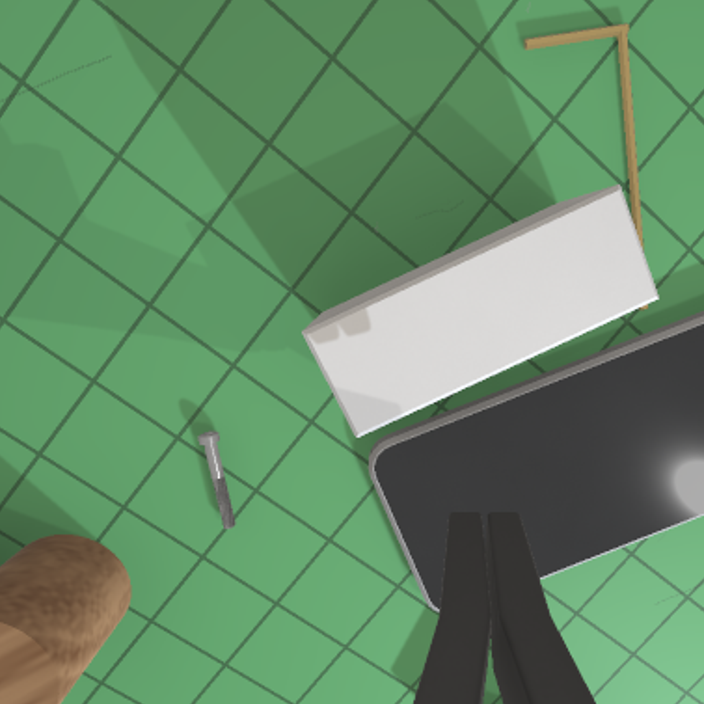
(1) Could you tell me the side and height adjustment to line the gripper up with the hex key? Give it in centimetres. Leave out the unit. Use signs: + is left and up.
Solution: (-4.7, 7.9)
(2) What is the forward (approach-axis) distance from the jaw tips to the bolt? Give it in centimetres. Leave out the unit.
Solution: 5.2
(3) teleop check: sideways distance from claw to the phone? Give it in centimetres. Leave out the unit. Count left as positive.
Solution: -4.6
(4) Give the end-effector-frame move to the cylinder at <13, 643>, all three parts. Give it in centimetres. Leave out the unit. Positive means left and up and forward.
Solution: (11.9, -4.4, 0.5)
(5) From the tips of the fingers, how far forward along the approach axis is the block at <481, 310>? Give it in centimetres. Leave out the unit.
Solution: 3.7
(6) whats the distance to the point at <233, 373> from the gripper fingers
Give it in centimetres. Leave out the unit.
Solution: 10.0
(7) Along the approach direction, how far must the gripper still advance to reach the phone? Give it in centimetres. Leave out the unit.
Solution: 6.3
